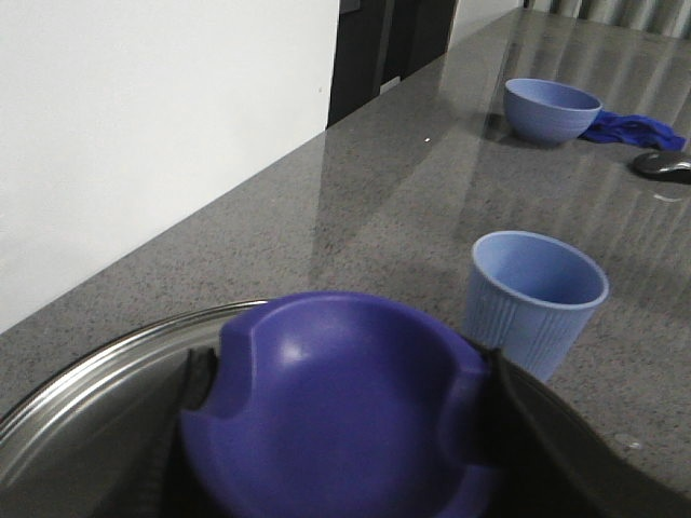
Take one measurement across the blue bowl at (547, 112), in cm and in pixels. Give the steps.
Physical span ≈ 12.4 cm
Opposite edges: (504, 104), (591, 121)
Apparent span = √((591 − 504)² + (121 − 104)²) = 89 px
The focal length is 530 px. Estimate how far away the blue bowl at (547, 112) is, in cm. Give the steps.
Depth = focal length × physical span / apparent span = 530 × 12.4 / 89 = 73.8 cm
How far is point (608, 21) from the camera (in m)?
2.016
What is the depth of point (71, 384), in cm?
17.3
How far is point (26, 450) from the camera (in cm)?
16.1
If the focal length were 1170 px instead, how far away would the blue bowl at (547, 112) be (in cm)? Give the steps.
Depth = focal length × physical span / apparent span = 1170 × 12.4 / 89 = 163.0 cm
